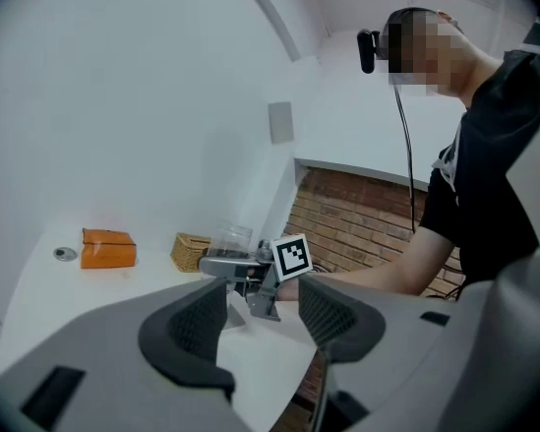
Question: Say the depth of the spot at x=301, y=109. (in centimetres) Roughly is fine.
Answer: 71 centimetres.

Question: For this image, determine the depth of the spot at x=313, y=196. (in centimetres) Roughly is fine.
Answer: The spot at x=313, y=196 sits about 86 centimetres away.

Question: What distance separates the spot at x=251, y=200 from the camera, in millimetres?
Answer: Approximately 799 millimetres.

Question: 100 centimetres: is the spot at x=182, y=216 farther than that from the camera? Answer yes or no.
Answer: no

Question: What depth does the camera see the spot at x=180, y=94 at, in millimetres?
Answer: Roughly 371 millimetres from the viewpoint.

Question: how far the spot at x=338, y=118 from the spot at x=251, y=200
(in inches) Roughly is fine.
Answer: Around 27 inches.

